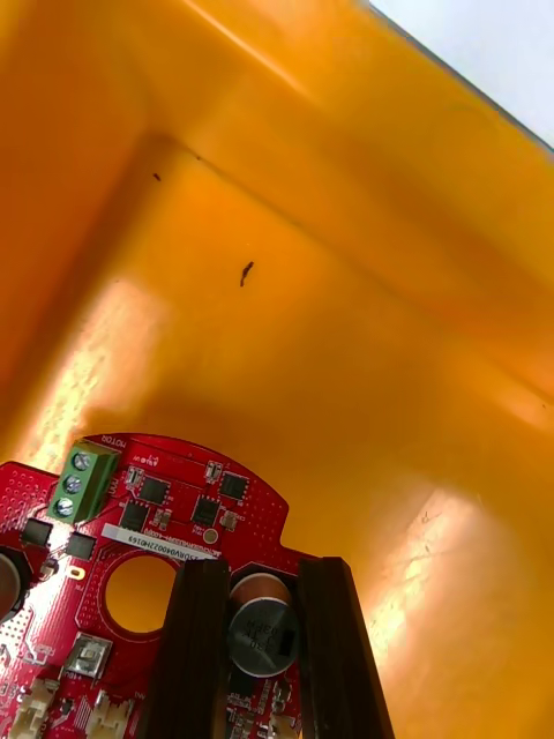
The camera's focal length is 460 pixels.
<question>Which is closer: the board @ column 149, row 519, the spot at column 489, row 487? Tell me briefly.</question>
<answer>The board @ column 149, row 519.</answer>
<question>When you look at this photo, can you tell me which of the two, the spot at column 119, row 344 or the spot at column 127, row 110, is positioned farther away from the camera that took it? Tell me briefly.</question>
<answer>Looks like the spot at column 119, row 344.</answer>
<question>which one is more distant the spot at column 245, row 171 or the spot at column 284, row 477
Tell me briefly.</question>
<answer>The spot at column 284, row 477 is the farther one.</answer>
